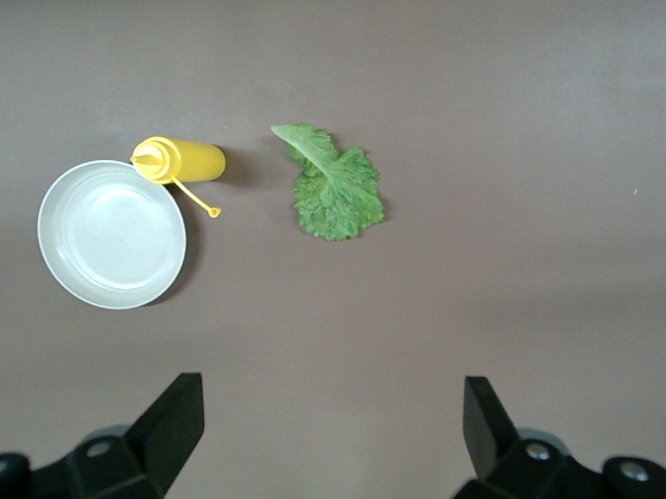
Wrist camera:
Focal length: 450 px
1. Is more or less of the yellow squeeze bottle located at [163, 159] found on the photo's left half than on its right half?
more
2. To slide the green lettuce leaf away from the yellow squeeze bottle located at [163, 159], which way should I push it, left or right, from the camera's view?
right
